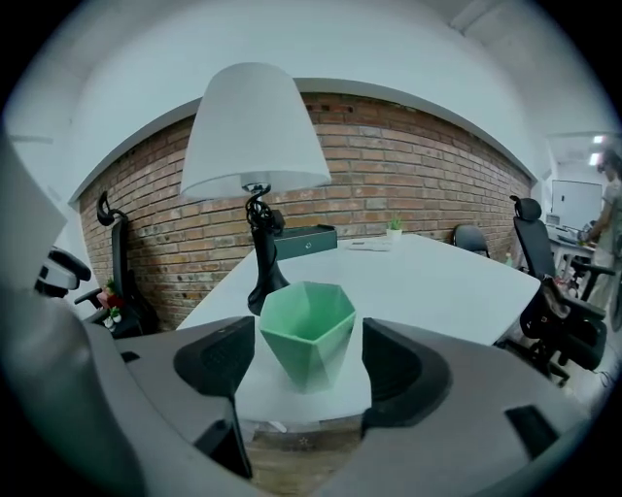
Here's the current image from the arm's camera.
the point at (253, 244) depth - 670 mm.
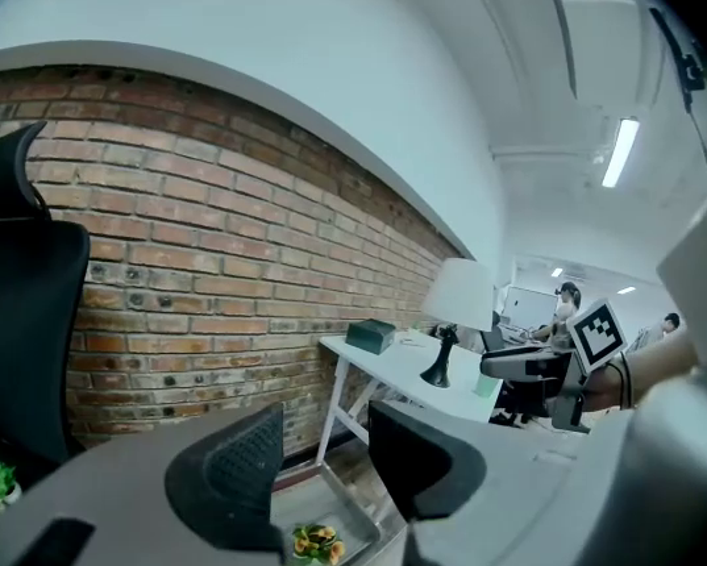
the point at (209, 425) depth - 59 mm.
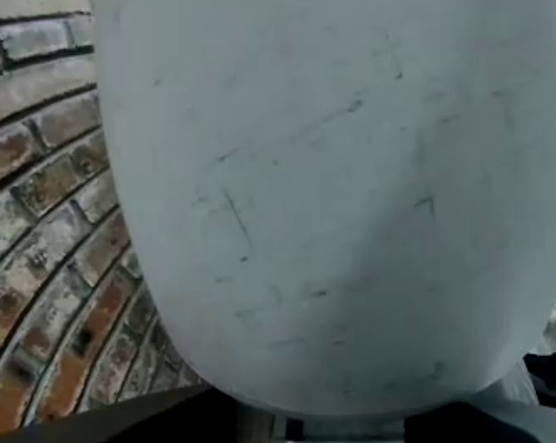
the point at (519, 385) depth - 174 mm.
